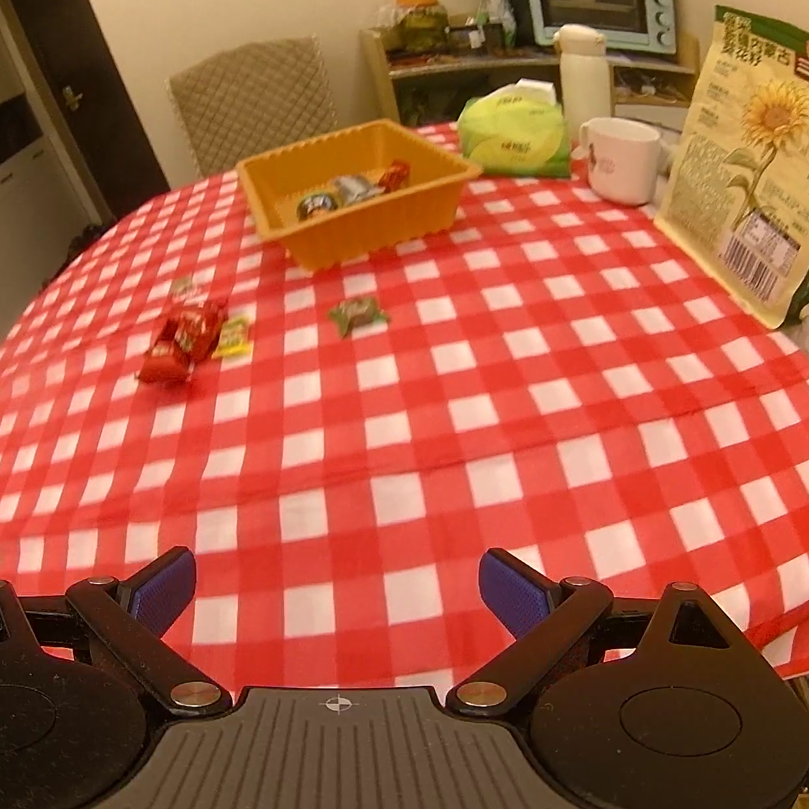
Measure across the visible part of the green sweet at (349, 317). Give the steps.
Actual size: about 3.9 cm
Edge pixels: (334, 323), (379, 306)
Size in pixels = sqrt((379 - 334)^2 + (323 - 306)^2) = 48 px
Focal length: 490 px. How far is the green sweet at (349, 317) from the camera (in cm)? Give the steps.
Depth = focal length * actual size / size in pixels = 490 * 3.9 / 48 = 39.8 cm
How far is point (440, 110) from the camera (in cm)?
123.9
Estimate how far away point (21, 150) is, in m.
2.115
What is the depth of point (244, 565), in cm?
27.2
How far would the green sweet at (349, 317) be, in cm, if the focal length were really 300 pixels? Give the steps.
Depth = focal length * actual size / size in pixels = 300 * 3.9 / 48 = 24.4 cm
